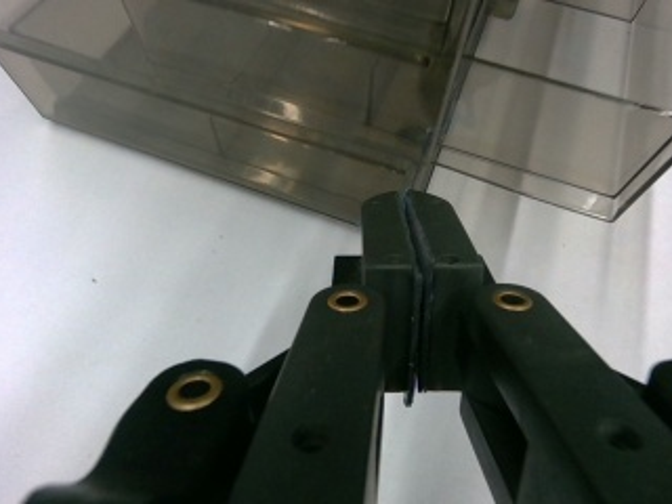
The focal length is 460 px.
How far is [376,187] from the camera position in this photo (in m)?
0.12

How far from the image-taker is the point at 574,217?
6.01 inches

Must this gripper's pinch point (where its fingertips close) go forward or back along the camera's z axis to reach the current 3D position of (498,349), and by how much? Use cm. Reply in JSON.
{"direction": "back", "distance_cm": 4.4}

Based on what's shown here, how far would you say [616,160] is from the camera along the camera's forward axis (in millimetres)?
94

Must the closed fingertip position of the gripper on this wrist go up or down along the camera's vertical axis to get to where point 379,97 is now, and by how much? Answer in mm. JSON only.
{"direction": "up", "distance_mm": 36}

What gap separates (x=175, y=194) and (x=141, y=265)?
0.03 metres

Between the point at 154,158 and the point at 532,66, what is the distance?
0.15 meters

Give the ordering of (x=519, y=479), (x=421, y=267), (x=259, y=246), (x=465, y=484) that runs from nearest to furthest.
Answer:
(x=519, y=479) → (x=421, y=267) → (x=465, y=484) → (x=259, y=246)

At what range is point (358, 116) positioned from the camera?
0.11 meters

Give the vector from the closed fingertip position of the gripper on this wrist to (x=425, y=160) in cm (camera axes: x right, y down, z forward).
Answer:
(0.4, -2.5, 0.2)

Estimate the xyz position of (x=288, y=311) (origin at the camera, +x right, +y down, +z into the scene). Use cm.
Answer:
(-1.4, 1.8, 13.8)

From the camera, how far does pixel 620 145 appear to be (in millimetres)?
91

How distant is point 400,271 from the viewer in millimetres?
84

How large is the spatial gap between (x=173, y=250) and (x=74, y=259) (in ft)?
0.10

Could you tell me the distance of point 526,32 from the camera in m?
0.20

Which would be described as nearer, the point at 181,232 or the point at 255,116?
the point at 255,116

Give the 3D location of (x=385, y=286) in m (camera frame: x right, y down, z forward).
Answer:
(0.009, 0.006, 0.085)

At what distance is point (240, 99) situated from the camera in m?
0.12

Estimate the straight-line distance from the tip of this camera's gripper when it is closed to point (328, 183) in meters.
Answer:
0.04

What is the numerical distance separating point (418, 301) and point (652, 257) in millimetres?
108

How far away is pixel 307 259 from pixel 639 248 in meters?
0.11

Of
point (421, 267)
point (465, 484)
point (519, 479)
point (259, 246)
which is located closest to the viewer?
point (519, 479)

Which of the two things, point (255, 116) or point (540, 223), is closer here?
point (255, 116)

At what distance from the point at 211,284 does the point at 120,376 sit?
3.5 centimetres

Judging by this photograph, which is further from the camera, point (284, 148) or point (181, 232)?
point (181, 232)

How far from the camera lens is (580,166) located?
0.10m

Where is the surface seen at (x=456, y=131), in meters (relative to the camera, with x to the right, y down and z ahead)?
(0.029, -0.029, 0.106)
